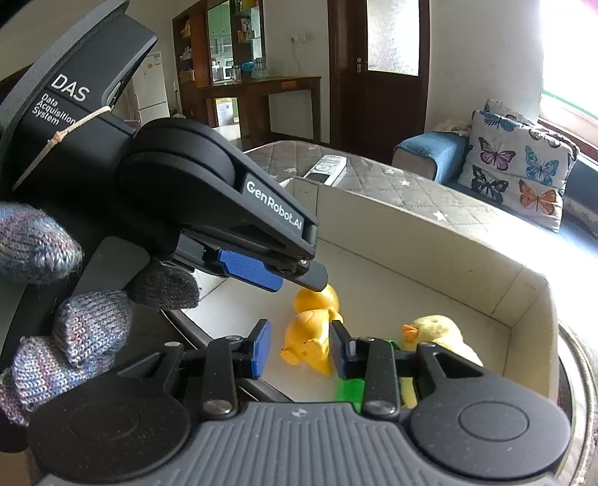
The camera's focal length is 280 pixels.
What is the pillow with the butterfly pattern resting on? A blue sofa
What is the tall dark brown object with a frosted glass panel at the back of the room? It is a wooden door.
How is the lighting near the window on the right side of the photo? Very bright and overexposed
Does the gap between the lens and the pale yellow plush chick near [438, 333] exceed 10 inches? No
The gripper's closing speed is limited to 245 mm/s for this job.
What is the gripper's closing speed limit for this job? 245 mm/s
what depth is the box near [430, 231] at 9 inches
